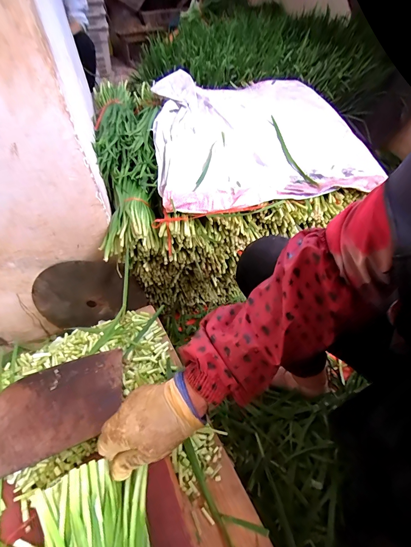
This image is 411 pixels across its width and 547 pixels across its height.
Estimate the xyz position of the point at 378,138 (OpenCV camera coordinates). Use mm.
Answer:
(684, -537, 1180)

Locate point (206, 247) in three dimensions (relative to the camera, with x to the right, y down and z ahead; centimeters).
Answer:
(0.1, -5.4, 61.7)

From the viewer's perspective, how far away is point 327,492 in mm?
513

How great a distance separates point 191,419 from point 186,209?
1.340 feet

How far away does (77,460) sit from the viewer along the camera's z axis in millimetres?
397

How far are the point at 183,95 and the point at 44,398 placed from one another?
0.761 meters

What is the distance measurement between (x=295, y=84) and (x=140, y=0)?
1783 mm

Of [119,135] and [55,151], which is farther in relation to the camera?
[119,135]

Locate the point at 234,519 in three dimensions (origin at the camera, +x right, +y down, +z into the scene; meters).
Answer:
(0.036, 0.305, 0.368)

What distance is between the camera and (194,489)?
39.0cm

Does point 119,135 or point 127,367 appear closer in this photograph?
point 127,367

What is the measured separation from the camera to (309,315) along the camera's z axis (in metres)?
0.317

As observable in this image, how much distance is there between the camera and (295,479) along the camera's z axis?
535 mm

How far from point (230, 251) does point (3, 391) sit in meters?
0.484

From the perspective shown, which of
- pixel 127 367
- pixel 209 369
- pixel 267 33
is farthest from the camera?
pixel 267 33

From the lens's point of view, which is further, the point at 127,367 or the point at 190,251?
the point at 190,251

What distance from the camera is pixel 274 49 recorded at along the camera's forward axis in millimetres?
1117

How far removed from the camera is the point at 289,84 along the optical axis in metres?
0.915

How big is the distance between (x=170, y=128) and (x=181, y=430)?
2.127 feet

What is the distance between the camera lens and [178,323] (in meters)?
0.833

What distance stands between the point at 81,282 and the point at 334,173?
2.136 feet

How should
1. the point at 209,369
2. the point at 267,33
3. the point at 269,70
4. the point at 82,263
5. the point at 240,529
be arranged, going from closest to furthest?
1. the point at 209,369
2. the point at 240,529
3. the point at 82,263
4. the point at 269,70
5. the point at 267,33

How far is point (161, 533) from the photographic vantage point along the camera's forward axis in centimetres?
36.1
